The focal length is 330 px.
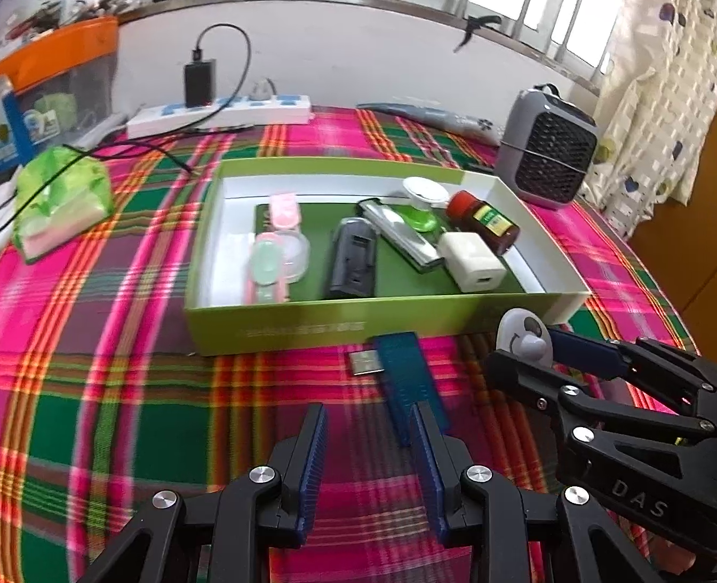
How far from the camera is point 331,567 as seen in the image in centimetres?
9.3

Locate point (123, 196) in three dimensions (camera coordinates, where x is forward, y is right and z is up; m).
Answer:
(0.238, -0.215, 0.094)

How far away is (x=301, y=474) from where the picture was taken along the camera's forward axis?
0.075 metres

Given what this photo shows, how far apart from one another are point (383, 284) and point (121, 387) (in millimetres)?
161

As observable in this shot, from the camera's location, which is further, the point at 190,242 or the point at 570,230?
the point at 570,230

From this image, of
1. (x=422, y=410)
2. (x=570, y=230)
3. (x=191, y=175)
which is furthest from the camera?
(x=570, y=230)

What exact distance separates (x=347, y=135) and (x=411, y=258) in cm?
25.1

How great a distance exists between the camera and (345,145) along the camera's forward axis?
0.362 m

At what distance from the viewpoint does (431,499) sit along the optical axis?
2.79 inches

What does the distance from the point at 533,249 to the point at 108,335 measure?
12.06 inches

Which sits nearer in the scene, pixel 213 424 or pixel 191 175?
pixel 213 424

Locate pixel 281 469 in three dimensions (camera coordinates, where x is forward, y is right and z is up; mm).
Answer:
(78, -21, -48)

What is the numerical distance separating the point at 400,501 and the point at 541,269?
20.4 cm

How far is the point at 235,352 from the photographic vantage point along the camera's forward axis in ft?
0.493

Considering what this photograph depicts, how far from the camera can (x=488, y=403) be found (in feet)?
0.513

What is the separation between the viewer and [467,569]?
9.6cm

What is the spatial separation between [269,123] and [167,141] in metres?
0.134

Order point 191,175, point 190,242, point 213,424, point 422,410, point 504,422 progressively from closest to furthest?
1. point 422,410
2. point 213,424
3. point 504,422
4. point 190,242
5. point 191,175

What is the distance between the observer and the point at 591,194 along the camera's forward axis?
556 mm

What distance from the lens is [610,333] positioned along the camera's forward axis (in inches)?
8.43

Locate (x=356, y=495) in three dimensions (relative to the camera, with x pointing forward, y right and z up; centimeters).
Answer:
(11.7, -0.1, -8.3)

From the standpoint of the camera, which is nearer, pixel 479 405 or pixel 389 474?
pixel 389 474

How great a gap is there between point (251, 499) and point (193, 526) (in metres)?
0.018
